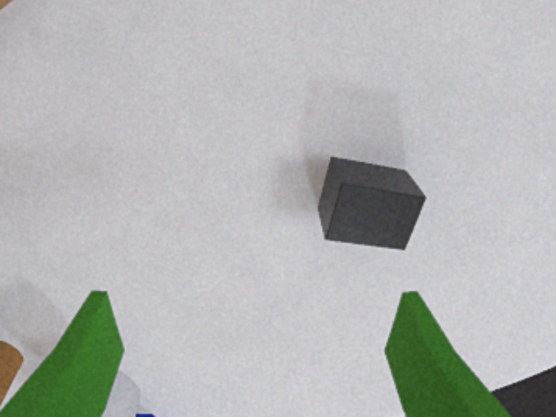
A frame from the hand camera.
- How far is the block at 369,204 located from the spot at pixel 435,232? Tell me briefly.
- Roughly 79 mm.
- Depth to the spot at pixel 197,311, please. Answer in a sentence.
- It's roughly 260 mm from the lens.
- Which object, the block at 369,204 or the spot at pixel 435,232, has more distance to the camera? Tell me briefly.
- The spot at pixel 435,232, by depth.
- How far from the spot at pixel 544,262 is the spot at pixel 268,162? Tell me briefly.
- approx 233 mm
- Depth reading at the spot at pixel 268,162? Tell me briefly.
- Depth: 204 mm.
